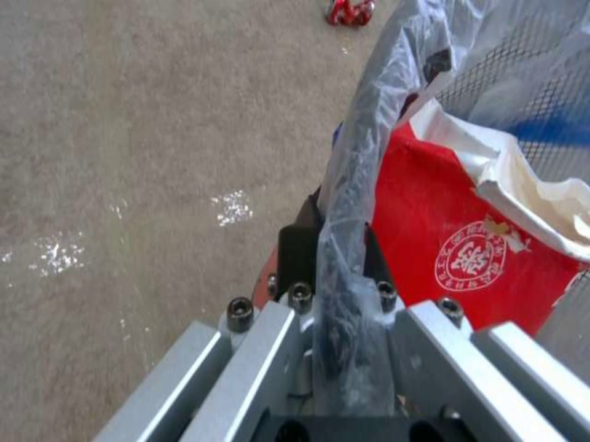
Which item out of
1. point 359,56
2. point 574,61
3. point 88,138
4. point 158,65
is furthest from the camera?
point 359,56

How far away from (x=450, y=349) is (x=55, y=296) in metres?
0.44

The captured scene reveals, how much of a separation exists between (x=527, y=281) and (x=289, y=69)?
0.59 metres

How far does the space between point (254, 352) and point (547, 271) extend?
162 millimetres

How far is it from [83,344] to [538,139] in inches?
17.79

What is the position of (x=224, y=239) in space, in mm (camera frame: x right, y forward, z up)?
(-107, 461, -24)

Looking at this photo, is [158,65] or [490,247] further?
[158,65]

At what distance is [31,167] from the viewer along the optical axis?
412mm

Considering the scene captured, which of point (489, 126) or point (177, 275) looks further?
point (177, 275)

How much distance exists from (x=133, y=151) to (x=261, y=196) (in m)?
0.21

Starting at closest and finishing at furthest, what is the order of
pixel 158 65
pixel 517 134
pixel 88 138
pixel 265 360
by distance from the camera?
1. pixel 265 360
2. pixel 517 134
3. pixel 88 138
4. pixel 158 65

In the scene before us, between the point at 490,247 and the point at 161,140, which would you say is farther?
the point at 161,140

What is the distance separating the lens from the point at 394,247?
0.15 m

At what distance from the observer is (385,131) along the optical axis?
0.10 meters

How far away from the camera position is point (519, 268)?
0.15 meters

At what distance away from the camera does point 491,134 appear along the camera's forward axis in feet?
0.50

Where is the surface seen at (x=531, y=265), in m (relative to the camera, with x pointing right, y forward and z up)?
(0.123, 0.153, -0.018)

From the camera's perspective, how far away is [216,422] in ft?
0.19

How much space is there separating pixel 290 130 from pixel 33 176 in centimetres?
40.6

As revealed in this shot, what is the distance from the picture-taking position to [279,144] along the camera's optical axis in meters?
0.57

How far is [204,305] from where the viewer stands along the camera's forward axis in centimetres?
41.4

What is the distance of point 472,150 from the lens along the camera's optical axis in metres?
0.15

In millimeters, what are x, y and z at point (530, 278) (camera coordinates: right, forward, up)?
(124, 155, -23)
